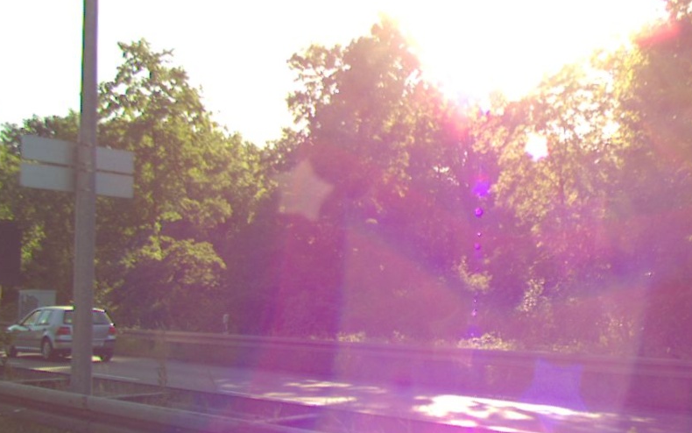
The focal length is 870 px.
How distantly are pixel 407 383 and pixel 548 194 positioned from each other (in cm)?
1867

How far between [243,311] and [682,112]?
17.6m

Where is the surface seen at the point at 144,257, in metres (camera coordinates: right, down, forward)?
(-9.18, 1.88, 42.21)

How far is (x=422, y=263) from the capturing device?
53075 millimetres

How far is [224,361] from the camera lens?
76.6 ft

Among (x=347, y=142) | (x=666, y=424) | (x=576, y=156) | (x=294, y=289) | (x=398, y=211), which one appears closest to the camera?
(x=666, y=424)

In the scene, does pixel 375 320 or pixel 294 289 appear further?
pixel 294 289

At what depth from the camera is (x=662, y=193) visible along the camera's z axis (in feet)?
61.4

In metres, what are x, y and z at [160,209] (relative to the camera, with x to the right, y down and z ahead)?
(-8.36, -0.25, 42.05)

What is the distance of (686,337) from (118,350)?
13534mm

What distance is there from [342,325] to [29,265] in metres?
28.8

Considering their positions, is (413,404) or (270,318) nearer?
(413,404)

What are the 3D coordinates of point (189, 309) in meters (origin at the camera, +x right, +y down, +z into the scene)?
(-5.19, 3.10, 30.53)

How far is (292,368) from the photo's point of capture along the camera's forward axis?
827 inches

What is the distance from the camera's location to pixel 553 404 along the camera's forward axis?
14402mm

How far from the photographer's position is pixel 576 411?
1333 cm

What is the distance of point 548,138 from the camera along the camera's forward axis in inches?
1197

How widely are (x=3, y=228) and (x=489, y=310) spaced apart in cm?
2671

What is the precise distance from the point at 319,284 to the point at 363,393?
14699mm

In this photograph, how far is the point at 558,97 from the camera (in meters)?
30.8

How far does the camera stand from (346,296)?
93.0 feet

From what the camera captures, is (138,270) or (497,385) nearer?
(497,385)

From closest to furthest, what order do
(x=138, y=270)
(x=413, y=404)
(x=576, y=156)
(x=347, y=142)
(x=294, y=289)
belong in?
(x=413, y=404) → (x=294, y=289) → (x=576, y=156) → (x=347, y=142) → (x=138, y=270)
